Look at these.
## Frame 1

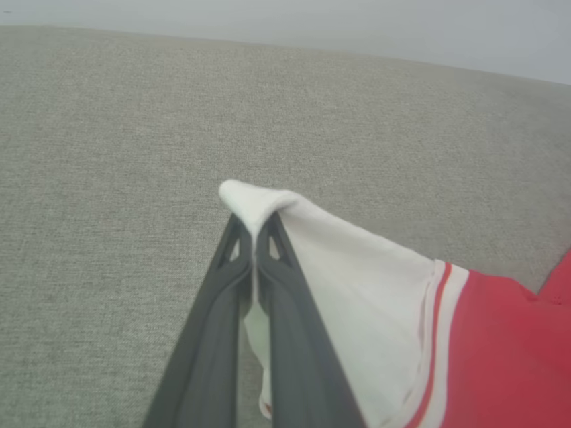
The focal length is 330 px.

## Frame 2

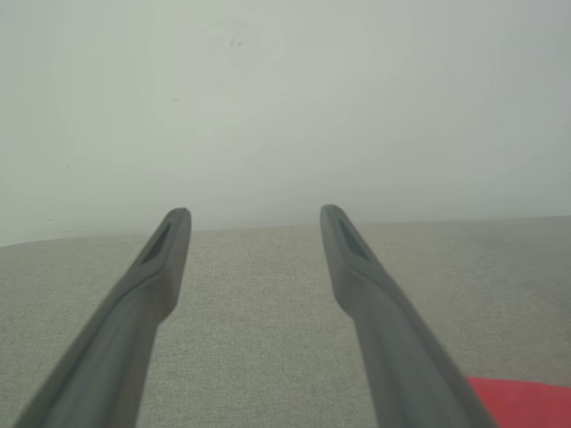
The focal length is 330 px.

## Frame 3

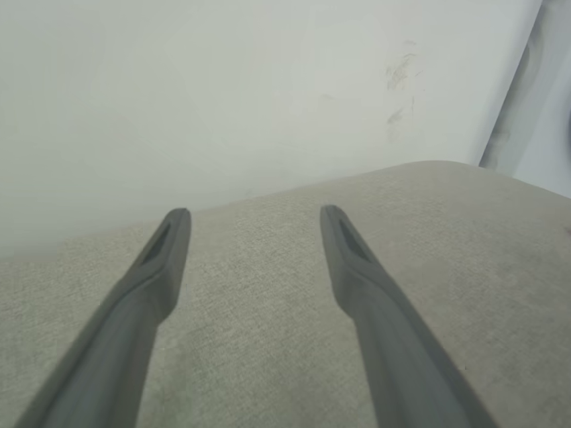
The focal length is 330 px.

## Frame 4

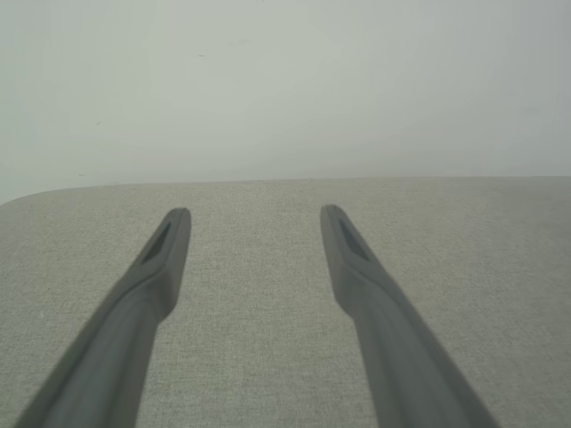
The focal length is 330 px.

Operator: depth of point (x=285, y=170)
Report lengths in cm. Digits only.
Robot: 68.6
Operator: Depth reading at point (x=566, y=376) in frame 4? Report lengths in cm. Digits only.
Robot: 23.1
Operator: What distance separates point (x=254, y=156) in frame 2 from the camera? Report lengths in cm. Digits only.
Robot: 61.7
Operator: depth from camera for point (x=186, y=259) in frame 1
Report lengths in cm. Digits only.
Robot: 19.2
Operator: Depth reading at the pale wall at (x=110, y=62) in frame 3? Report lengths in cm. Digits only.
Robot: 34.7
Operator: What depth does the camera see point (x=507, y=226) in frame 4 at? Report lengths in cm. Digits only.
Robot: 38.2
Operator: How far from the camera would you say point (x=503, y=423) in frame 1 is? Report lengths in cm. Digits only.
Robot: 16.6
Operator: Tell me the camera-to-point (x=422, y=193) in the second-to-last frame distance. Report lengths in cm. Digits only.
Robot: 38.4
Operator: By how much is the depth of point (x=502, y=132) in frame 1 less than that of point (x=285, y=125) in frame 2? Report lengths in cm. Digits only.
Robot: 26.0
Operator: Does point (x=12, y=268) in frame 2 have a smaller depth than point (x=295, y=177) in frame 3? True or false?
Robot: true
